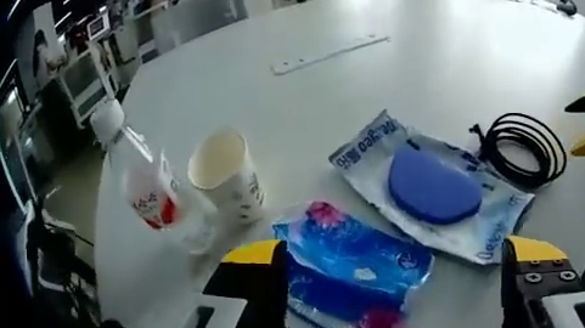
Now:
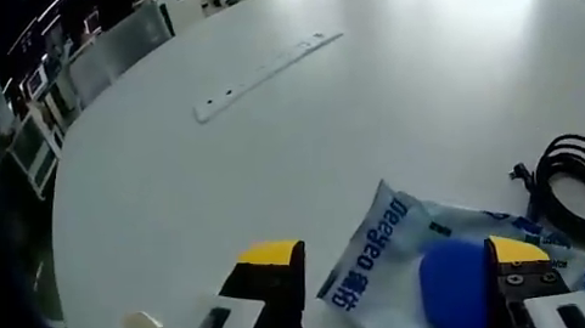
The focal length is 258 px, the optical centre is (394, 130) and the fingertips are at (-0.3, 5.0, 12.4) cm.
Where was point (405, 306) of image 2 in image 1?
[377, 178]
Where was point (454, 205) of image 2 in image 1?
[425, 134]
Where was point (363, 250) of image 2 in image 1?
[363, 139]
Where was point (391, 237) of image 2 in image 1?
[381, 138]
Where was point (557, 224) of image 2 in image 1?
[496, 166]
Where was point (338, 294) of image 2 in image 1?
[341, 159]
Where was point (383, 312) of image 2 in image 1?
[363, 177]
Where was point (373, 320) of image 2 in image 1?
[356, 178]
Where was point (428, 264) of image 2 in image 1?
[398, 158]
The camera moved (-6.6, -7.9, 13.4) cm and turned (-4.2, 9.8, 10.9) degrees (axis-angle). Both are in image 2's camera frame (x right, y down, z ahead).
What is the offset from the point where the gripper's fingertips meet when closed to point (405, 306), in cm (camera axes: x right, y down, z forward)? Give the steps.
Match in image 1: (377, 178)
Lens distortion: too large to triangulate
Estimated depth: about 14.1 cm
Right of the camera: about 0.7 cm
Down from the camera: about 11.7 cm
Offset = (right, down, depth) - fingertips = (0.7, 11.7, 14.1) - (-0.3, 5.0, 12.4) = (1.0, 6.7, 1.7) cm
Would the fingertips close on that exact spot? no
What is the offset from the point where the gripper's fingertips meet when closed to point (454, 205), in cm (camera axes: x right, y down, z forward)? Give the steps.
Match in image 1: (425, 134)
Lens distortion: small
Without the rotation = (425, 134) rotated by (4.2, -9.8, -10.9) degrees = (379, 113)
Disparity in y = 113 - 205 = -92 px
Pixels from centre = 113 - 130 = -17 px
Depth = (focal length * move down - pixels from centre * move ahead) / disparity = (258 * (-7.9) - (-17) * 13.4) / (-92) = (-2038.2 - (-227.8)) / (-92) = -1810.4 / (-92) = 19.7 cm
Right of the camera: about 4.8 cm
Down from the camera: about 6.1 cm
Offset = (right, down, depth) - fingertips = (4.8, 6.1, 19.7) - (-0.3, 5.0, 12.4) = (5.1, 1.1, 7.3) cm
Would the fingertips close on that exact spot? no
